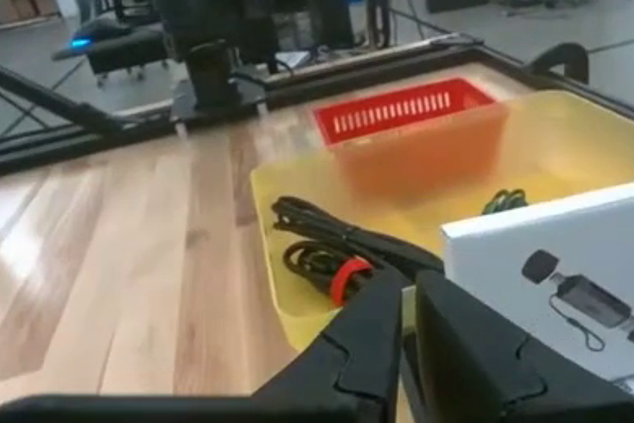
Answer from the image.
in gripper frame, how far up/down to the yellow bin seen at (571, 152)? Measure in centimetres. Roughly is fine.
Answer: Move the gripper 6 centimetres down.
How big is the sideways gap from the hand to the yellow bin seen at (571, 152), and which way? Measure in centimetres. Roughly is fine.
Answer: 16 centimetres to the right.
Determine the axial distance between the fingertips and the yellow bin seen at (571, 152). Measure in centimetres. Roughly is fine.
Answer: 31 centimetres ahead.
